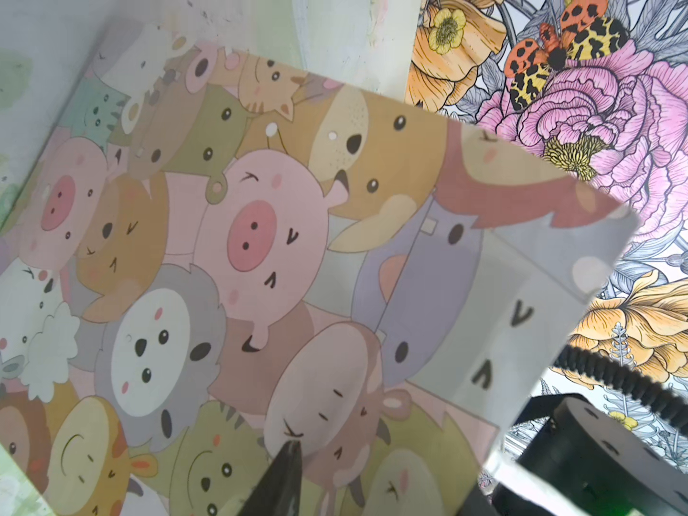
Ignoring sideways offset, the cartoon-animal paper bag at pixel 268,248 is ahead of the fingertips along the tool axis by 3.9 centimetres.
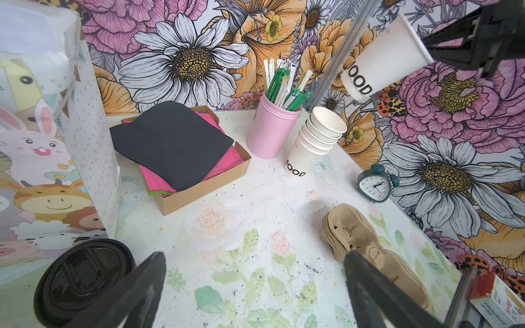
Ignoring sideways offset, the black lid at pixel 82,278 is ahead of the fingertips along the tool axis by 6.5 centimetres.
